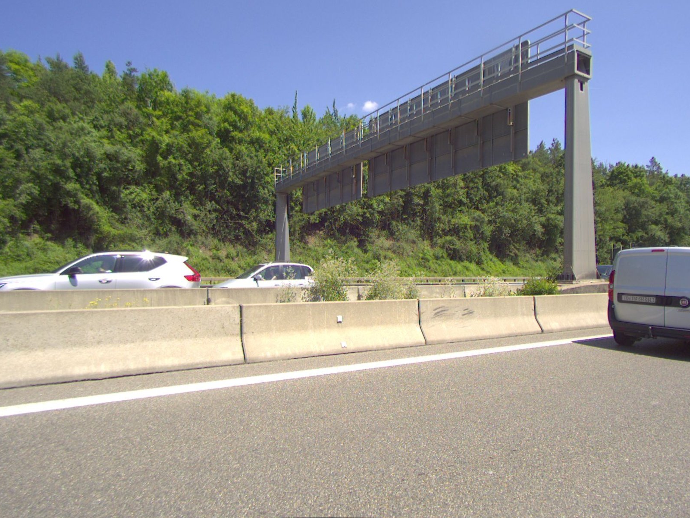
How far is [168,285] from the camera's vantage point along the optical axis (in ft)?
30.8

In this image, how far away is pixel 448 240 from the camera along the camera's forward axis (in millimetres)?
45894

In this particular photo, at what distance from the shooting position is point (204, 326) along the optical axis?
19.9 feet

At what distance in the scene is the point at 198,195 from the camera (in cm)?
3720

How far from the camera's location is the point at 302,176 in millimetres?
26919

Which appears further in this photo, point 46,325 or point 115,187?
point 115,187

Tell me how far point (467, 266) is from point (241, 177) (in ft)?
79.8

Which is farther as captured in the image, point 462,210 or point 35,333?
point 462,210

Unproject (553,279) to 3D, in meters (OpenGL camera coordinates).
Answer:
(6.01, -0.58, -12.52)

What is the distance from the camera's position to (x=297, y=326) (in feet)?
22.5

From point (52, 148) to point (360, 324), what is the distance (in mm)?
29887

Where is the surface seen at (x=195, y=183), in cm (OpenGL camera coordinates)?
(-1226, 595, -3442)

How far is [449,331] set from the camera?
27.5ft

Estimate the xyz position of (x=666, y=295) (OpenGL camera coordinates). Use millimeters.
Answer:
(5358, -585, -7294)

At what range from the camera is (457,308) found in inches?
346

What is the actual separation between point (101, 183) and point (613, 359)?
3289cm

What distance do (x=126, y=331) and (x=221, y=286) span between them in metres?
2.93

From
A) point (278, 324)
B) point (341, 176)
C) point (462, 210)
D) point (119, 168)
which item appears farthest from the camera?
point (462, 210)

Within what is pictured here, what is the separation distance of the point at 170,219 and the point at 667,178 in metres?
83.2

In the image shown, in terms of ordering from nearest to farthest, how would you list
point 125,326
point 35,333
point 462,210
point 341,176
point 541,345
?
point 35,333
point 125,326
point 541,345
point 341,176
point 462,210

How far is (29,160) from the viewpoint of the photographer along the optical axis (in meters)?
27.8

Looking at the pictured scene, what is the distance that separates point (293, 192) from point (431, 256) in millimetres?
16134

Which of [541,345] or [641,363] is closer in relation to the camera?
[641,363]
